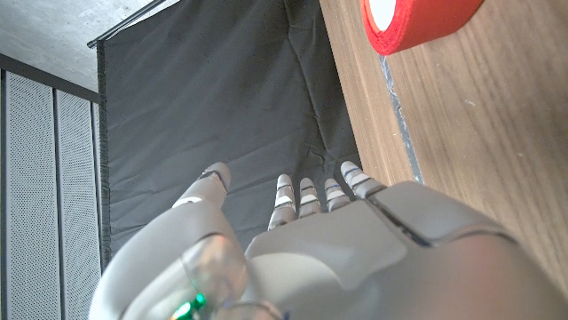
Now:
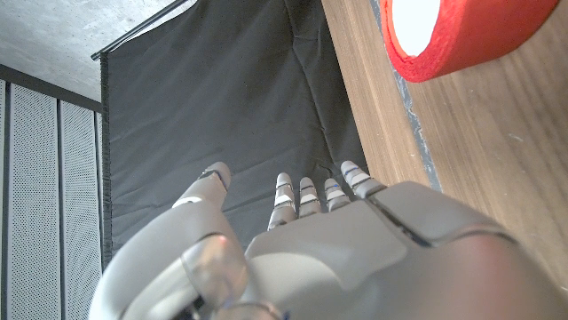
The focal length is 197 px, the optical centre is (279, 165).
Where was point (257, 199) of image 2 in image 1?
[252, 185]
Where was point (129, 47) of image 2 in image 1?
[125, 35]
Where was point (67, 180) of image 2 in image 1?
[65, 169]
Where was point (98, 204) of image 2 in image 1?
[96, 192]
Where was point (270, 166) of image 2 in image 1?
[265, 153]
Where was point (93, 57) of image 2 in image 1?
[89, 45]
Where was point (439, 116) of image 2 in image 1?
[414, 93]
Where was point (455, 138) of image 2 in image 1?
[427, 111]
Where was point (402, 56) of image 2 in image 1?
[376, 32]
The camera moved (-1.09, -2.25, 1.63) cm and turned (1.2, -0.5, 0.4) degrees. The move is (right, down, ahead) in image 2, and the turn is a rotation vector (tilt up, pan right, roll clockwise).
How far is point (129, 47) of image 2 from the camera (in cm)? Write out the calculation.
Same point in image 1: (125, 35)
Lens distortion: small, but non-square pixels can throw off triangulation
Estimated depth ≈ 77.2 cm
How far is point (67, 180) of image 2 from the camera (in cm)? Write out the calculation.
Same point in image 1: (65, 169)
Lens distortion: small
Corrected for the turn = (65, 169) rotated by (-1.2, 0.5, -0.4) degrees = (69, 175)
Parallax in y = 175 - 180 = -5 px, too small to triangulate
Estimated depth ≈ 105.3 cm
